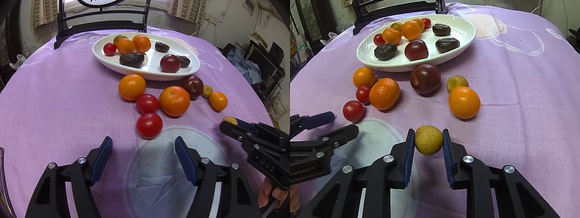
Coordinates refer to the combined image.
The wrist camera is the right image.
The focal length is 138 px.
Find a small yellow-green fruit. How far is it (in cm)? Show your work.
Position in the image: (428, 140)
Edges: (428, 124), (428, 155)
Span in the image = 155 − 124 = 31 px
True span ≈ 2.6 cm
Distance = focal length × true span / span in the image = 138 × 2.6 / 31 = 11.6 cm
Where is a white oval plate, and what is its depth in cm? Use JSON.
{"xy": [463, 24], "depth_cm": 28.0}
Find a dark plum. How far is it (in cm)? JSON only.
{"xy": [425, 78], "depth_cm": 16.8}
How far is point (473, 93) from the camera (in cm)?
14.5
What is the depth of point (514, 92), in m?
0.167
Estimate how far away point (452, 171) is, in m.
0.071
